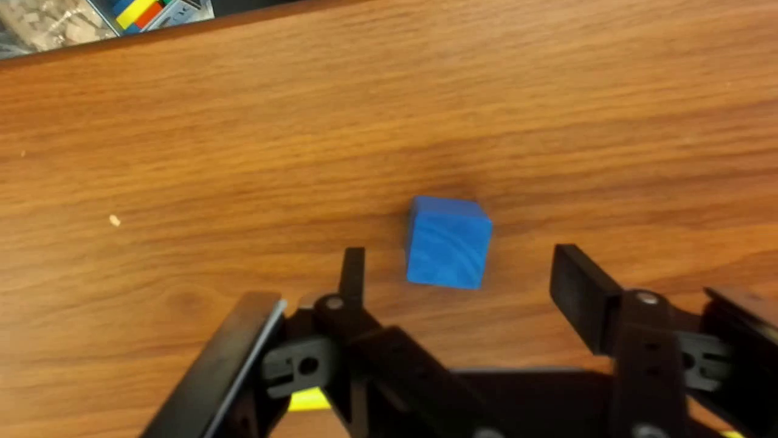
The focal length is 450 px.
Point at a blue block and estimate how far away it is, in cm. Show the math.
Position in the image: (450, 233)
Endpoints: (408, 237), (487, 247)
Apparent size = sqrt((487 - 408)^2 + (247 - 237)^2) = 80 px
Actual size ≈ 3.3 cm
Distance from the camera = focal length * actual size / apparent size = 450 * 3.3 / 80 = 18.6 cm
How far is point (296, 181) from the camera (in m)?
0.215
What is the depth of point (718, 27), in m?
0.190
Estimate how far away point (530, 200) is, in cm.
21.3
